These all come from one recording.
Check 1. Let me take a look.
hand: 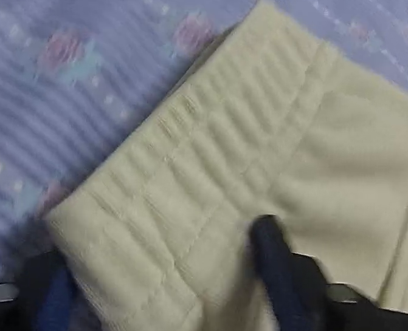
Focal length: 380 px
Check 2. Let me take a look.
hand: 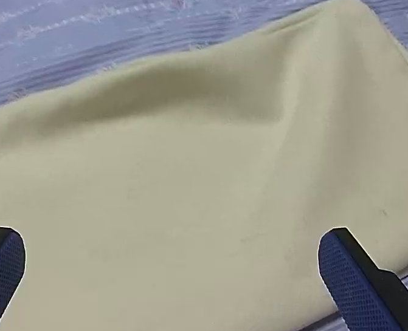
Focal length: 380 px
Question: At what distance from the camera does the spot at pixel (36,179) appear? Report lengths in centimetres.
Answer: 25.7

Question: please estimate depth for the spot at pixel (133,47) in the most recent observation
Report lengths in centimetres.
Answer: 32.5

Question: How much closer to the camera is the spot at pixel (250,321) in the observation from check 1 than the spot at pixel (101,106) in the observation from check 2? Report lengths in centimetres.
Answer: 17.3

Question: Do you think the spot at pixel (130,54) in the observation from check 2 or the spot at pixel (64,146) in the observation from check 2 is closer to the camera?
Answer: spot at pixel (64,146) in the observation from check 2

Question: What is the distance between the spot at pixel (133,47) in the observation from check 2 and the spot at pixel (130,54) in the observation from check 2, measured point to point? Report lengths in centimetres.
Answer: 1.0

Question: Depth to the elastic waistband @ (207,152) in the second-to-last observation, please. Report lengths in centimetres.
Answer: 11.4

